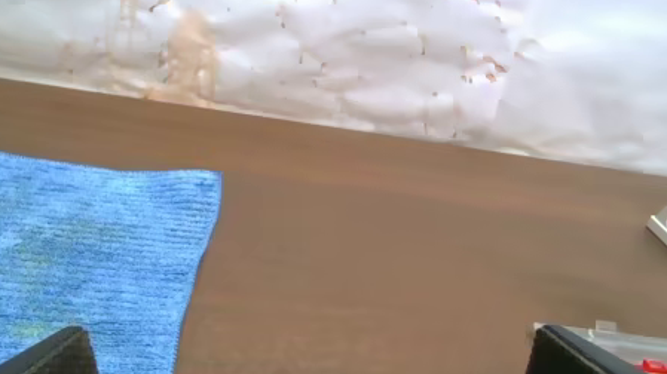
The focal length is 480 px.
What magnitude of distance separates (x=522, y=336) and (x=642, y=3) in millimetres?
452

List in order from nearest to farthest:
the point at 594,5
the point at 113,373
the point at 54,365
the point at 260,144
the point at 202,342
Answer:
the point at 54,365, the point at 113,373, the point at 202,342, the point at 260,144, the point at 594,5

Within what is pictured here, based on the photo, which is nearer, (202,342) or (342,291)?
(202,342)

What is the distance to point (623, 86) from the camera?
632mm

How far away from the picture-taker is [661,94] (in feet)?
2.101

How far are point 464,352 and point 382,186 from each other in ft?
0.704

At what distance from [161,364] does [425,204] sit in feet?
1.014

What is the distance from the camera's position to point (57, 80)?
576 mm

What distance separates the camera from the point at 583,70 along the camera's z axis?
61.6 cm

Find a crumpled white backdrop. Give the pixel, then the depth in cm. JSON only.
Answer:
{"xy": [354, 12], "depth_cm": 56.4}

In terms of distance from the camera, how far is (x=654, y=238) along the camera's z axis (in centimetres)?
52.8

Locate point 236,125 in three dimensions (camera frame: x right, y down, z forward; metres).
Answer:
(-0.117, -0.074, 0.575)

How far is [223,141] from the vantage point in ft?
1.740

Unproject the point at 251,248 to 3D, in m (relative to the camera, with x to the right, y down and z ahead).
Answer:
(-0.066, 0.049, 0.385)

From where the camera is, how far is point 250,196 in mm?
449

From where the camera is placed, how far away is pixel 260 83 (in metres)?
0.597

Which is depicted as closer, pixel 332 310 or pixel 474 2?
pixel 332 310

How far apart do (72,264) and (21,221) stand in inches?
2.63
